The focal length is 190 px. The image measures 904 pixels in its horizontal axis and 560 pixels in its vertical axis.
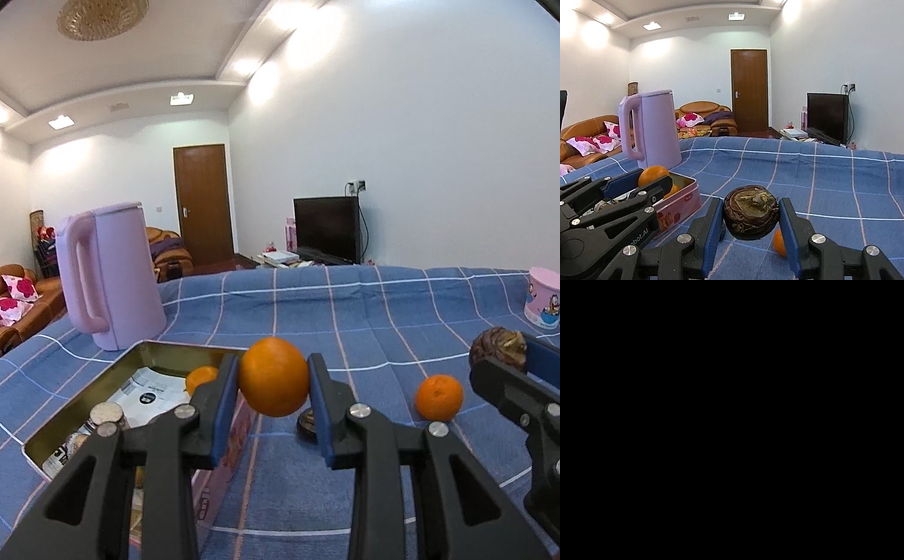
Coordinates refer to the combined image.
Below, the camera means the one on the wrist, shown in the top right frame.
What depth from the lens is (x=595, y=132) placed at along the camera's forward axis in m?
2.393

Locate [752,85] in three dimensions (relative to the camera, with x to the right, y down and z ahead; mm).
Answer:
(471, -1290, 4312)

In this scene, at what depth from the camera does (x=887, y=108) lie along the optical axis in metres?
0.992

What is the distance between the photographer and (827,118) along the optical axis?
1.647 metres

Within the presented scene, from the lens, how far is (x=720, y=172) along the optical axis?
438 mm

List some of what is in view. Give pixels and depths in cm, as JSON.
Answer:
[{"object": "dark brown wrinkled fruit", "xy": [751, 212], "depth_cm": 10.4}]

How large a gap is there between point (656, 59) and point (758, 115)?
290.5cm

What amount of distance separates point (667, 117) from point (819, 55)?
6.984 feet

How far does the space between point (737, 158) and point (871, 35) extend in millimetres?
1504

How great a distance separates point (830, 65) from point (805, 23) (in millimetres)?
942

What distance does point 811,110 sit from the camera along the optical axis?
1978mm

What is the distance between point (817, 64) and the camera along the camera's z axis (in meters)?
2.005

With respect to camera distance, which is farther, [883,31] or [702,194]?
[883,31]

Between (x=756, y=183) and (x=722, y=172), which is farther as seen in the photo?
(x=722, y=172)

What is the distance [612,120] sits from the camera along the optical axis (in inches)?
117.92

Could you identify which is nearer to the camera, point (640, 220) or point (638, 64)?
point (640, 220)

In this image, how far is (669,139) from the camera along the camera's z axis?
1.605 feet

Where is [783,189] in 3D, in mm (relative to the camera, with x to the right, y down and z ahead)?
(97, 95, 339)
